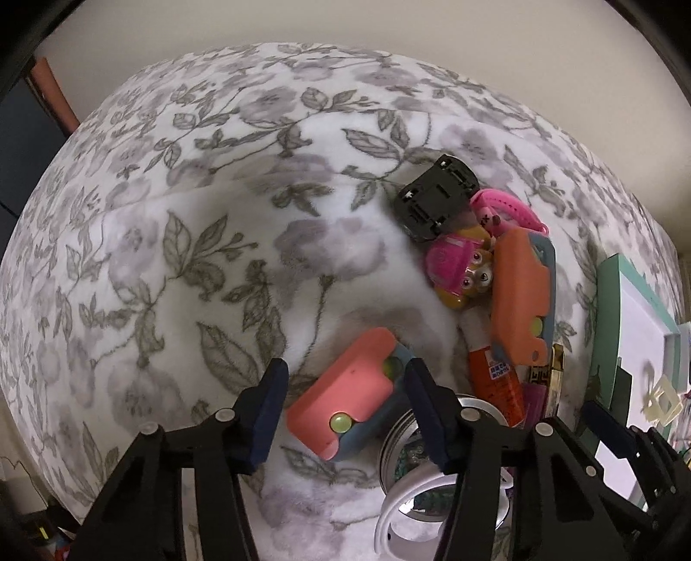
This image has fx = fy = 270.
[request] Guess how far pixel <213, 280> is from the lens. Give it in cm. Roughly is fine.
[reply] 15
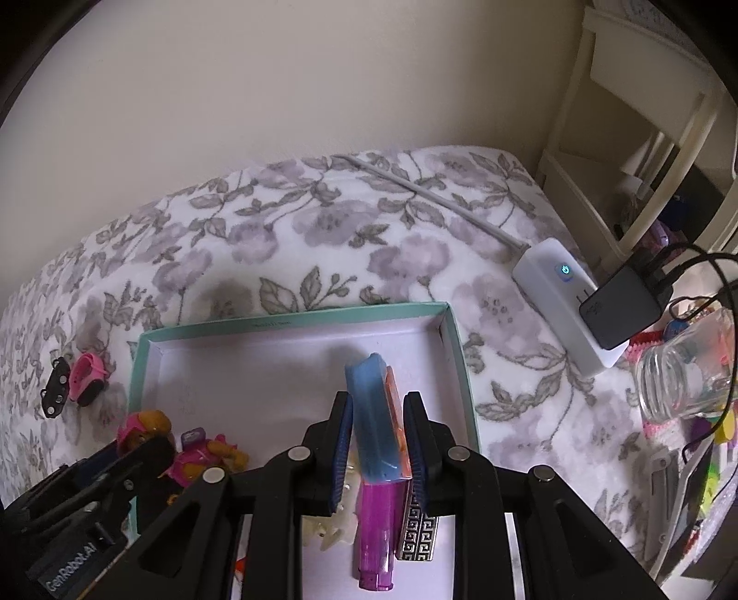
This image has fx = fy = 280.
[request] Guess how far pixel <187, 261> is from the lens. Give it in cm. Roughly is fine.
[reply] 23
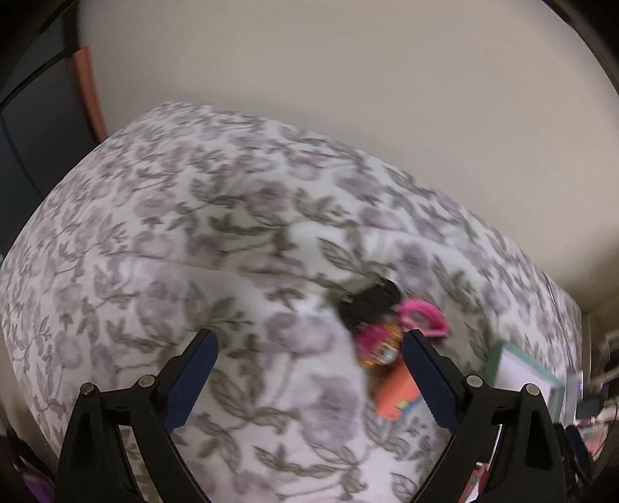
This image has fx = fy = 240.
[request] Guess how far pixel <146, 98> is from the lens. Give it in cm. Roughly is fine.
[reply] 50
